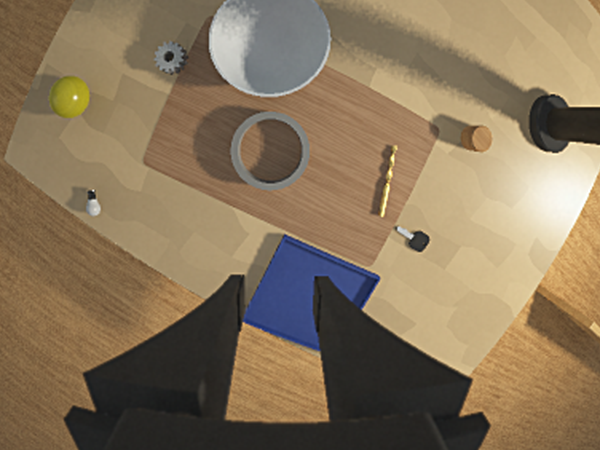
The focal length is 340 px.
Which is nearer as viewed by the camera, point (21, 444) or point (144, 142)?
point (144, 142)

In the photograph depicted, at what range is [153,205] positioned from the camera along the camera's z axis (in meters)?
0.424

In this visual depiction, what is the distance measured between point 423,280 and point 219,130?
0.350m

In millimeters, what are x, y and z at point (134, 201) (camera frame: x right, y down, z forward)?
(-220, -28, 421)

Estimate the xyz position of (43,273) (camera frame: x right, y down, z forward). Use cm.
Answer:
(-103.9, 22.6, 112.9)

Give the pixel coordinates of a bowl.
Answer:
(270, 39)

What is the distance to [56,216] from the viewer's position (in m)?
1.069

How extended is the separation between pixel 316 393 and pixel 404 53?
52.15 inches

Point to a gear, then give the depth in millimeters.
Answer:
[168,55], 364 millimeters

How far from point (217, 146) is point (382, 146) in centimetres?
20.7

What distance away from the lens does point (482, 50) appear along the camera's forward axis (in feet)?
1.287

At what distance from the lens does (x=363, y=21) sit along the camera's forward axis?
0.376 metres

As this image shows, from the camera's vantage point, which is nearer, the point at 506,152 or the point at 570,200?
the point at 506,152

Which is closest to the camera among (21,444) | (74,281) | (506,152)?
(506,152)

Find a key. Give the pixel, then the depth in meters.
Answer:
(415, 240), 0.455 meters

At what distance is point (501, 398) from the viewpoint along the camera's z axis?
1.460 meters

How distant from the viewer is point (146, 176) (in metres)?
0.413

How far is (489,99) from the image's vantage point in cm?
41.2

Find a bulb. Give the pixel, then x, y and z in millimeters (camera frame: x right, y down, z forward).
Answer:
(93,203), at (-275, -24, 402)

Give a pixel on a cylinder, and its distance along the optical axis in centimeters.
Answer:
(476, 138), 39.5 centimeters

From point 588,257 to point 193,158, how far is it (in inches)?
70.41

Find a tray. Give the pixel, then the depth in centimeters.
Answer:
[292,291], 46.5 centimeters

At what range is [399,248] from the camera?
46.1cm
